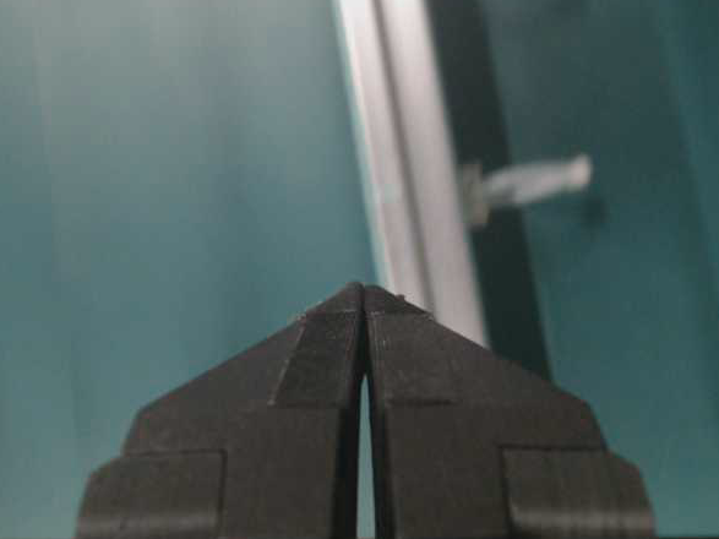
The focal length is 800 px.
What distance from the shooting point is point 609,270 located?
316 mm

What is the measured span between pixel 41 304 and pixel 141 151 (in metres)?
0.08

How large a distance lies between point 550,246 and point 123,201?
18.6 cm

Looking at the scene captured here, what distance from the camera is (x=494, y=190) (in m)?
0.32

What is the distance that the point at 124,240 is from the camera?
1.154ft

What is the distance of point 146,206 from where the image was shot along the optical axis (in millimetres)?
353

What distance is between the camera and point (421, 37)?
12.16 inches

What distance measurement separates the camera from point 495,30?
0.33 metres

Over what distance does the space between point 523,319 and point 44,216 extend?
21.5 centimetres

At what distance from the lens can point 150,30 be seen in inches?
14.35

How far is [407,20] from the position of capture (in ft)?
1.02

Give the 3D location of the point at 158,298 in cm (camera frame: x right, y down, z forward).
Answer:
(-8.8, 1.3, 34.8)

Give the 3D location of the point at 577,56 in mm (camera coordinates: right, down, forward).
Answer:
(89, -87, 324)

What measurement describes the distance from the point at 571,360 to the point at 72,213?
224 millimetres

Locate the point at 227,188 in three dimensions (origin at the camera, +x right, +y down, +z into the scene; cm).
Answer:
(-5.8, -3.6, 34.8)

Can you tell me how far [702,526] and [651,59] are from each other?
0.18m

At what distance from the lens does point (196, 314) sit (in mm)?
345

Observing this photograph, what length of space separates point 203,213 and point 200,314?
4.4 cm
